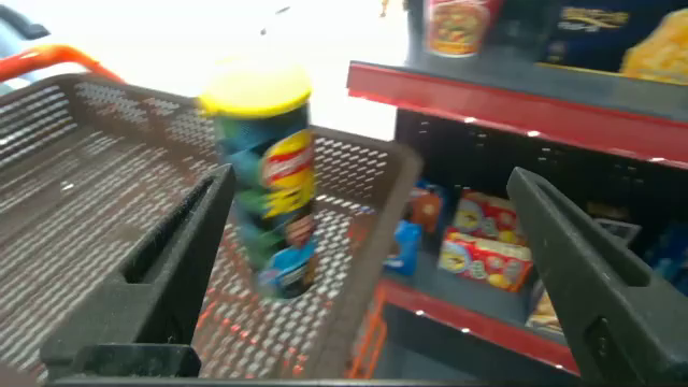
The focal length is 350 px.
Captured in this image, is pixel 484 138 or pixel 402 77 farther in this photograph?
pixel 484 138

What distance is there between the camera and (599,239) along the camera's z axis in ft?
0.301

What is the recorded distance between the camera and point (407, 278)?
677mm

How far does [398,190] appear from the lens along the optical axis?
1.114 feet

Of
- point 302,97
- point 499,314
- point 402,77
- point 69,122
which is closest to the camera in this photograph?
point 302,97

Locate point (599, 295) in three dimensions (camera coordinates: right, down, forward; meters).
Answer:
(0.060, 0.023, 0.082)

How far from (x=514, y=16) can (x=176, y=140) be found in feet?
1.573

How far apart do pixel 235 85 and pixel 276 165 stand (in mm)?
51

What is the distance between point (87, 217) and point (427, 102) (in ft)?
1.358

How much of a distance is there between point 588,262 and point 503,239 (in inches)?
27.74

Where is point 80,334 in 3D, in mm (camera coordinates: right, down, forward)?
(-50, 26, 66)

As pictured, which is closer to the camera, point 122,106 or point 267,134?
point 267,134

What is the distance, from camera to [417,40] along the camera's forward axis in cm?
48.9

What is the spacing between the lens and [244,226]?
0.853 ft

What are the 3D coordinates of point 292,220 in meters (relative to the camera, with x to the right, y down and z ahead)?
(-0.037, 0.016, 0.260)

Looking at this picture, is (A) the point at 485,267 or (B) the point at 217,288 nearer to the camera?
(B) the point at 217,288

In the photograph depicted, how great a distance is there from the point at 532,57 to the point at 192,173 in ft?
1.508

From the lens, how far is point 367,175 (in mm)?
412

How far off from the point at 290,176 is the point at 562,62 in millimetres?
385

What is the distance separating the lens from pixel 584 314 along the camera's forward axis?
0.087 metres

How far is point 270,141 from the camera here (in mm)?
204

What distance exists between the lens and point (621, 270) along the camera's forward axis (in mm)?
84

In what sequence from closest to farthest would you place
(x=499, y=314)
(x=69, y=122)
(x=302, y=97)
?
(x=302, y=97), (x=69, y=122), (x=499, y=314)
